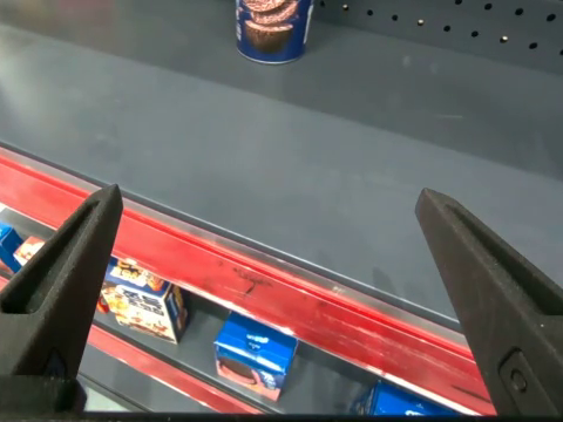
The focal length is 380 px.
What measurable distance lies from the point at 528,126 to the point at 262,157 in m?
0.261

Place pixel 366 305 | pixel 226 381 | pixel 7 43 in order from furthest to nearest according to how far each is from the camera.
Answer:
pixel 226 381, pixel 7 43, pixel 366 305

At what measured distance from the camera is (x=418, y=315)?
247mm

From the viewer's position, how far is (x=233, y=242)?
27.1cm

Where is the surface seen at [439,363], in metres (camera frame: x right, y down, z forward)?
(0.100, 0.098, 0.255)

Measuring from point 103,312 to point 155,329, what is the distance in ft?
0.321

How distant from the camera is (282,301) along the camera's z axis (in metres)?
0.278

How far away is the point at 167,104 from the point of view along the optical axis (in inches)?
13.58

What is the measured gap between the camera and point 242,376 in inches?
19.79

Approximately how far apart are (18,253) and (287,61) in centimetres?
51.7

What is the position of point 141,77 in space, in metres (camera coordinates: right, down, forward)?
(-0.139, -0.132, 0.365)

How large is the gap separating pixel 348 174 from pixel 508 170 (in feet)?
0.469

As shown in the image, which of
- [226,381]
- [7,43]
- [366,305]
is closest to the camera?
[366,305]

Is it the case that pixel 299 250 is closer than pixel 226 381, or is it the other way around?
pixel 299 250

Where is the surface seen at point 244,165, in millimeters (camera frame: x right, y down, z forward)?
(-32, -37, 314)

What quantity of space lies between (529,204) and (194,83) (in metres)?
0.312

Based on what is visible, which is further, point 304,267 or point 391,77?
point 391,77

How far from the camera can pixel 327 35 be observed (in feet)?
1.454

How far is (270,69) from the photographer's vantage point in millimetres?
395

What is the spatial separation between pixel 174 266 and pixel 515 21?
15.70 inches

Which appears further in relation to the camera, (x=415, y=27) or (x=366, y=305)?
(x=415, y=27)

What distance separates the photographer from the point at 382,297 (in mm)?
256

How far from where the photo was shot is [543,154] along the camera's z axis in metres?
0.365
